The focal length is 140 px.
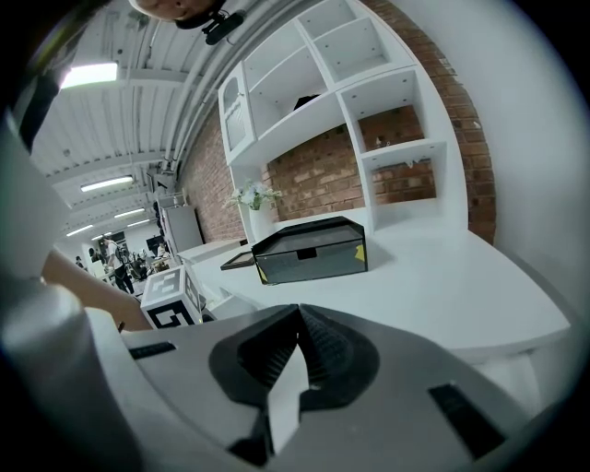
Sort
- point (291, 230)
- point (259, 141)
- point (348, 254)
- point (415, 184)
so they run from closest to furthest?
1. point (348, 254)
2. point (291, 230)
3. point (415, 184)
4. point (259, 141)

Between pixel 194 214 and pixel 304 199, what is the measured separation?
2605 millimetres

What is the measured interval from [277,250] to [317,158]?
0.678m

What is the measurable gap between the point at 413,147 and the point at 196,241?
2917 mm

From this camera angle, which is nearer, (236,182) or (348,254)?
(348,254)

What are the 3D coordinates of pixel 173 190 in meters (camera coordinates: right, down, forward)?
(-3.574, -1.316, 3.145)

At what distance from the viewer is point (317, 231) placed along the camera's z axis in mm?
345

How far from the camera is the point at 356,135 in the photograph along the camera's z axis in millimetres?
358

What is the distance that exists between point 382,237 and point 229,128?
95.0 centimetres

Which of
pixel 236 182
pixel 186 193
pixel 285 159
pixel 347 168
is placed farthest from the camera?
pixel 186 193

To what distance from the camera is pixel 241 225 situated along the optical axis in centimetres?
138.1

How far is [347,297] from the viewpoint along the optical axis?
0.574 feet

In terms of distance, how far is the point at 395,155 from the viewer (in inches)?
13.69

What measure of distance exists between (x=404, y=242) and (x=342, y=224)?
15.6 centimetres

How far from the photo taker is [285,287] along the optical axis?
237 millimetres

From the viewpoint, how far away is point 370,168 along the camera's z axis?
493 mm

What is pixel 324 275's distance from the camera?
0.763 ft

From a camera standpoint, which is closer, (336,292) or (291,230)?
(336,292)

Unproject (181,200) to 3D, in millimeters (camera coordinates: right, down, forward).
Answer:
(-2596, -790, 2536)

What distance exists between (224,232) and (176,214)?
1.204 m

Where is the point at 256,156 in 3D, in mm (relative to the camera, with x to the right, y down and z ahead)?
(-235, -461, 726)

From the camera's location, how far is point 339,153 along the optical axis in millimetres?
647

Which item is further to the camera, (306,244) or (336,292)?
(306,244)
